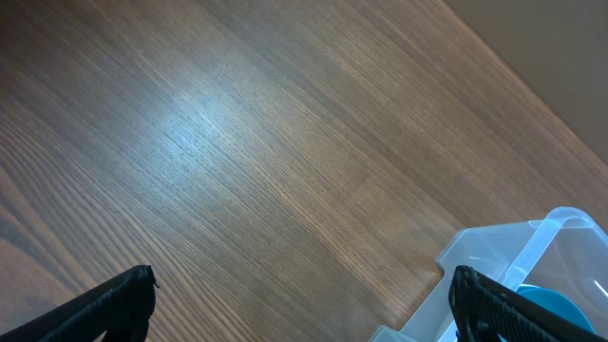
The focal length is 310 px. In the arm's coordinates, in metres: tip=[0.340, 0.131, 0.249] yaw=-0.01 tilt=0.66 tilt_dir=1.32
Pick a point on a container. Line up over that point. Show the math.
Container: pixel (535, 247)
Going straight down, the gripper lands at: (260, 242)
Error right in the picture ~ 0.223 m
Error up in the picture ~ 0.002 m
Picture right, in the arm's axes = (cos(yaw), sin(yaw)) = (cos(-0.01), sin(-0.01)) = (1.000, -0.010)
Picture up, in the arm's axes = (-sin(yaw), cos(yaw)) = (0.010, 1.000)
Move = error right * picture right + error up * picture up = 0.223 * (1.000, -0.010) + 0.002 * (0.010, 1.000) = (0.223, 0.000) m
Goal = tip + move = (0.340, 0.131) + (0.223, 0.000) = (0.563, 0.131) m
Distance to move = sqrt(0.223**2 + 0.000**2) = 0.223 m
Lined up before moving (within 0.02 m)? 0.223 >= 0.02, so no
